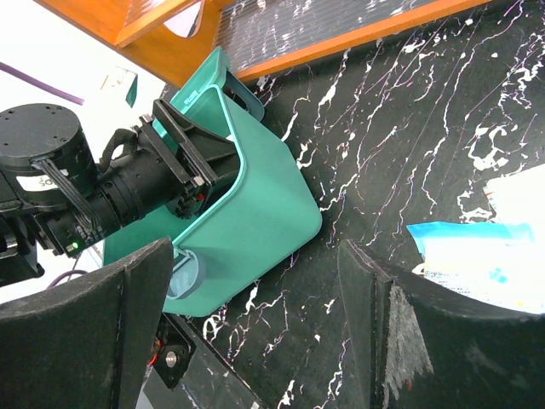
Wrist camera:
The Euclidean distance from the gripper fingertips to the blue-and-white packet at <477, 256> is 19 centimetres.
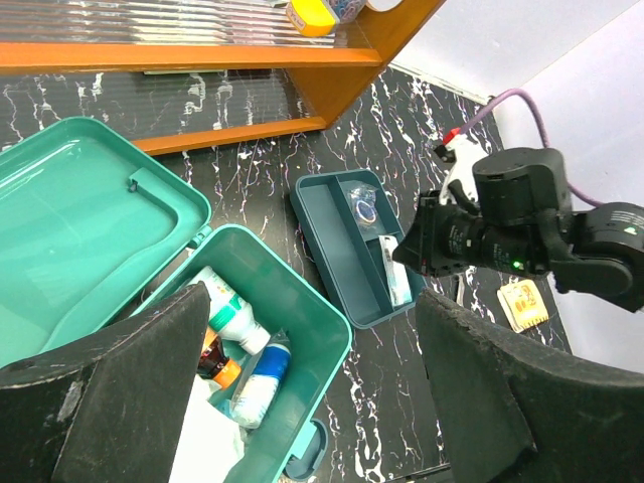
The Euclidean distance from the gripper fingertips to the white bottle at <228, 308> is 26 centimetres.
